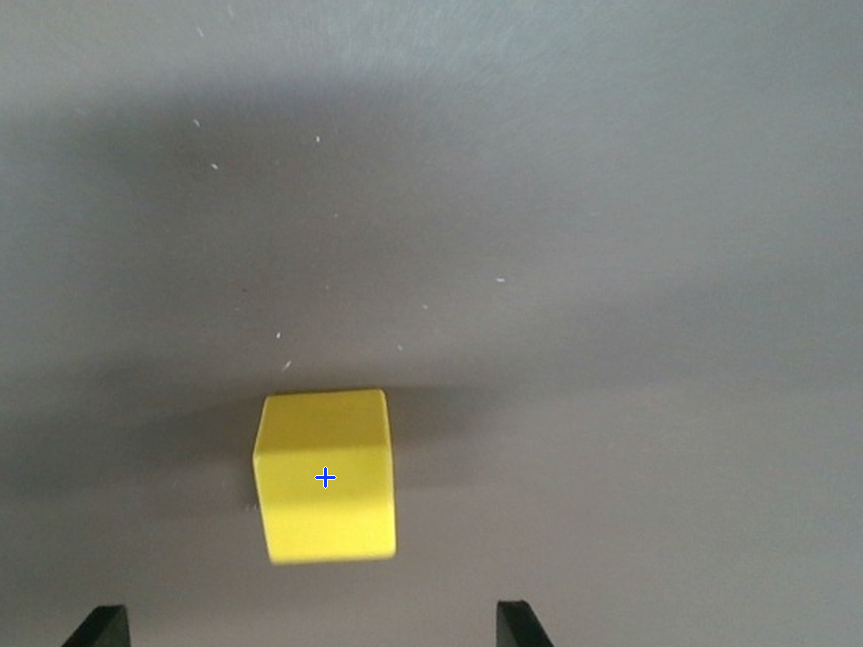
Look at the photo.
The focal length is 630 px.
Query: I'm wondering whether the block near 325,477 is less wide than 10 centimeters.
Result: yes
